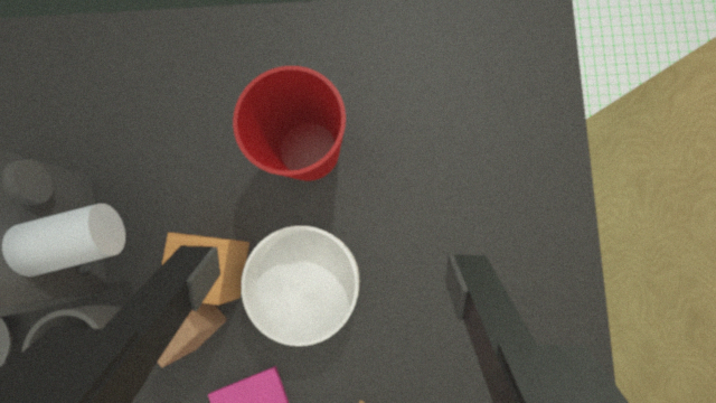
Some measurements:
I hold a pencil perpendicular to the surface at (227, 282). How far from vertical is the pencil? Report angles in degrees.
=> 89
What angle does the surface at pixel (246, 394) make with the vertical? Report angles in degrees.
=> 90
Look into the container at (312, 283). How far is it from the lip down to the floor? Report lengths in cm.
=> 3.2
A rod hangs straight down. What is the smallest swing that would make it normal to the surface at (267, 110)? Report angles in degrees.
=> 82
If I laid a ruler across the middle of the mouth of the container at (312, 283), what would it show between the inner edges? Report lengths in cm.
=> 9.0
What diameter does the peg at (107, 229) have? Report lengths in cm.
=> 3.9
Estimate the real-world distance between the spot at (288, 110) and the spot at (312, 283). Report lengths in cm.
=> 15.4
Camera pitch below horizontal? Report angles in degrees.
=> 82
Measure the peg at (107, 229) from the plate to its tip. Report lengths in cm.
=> 6.1
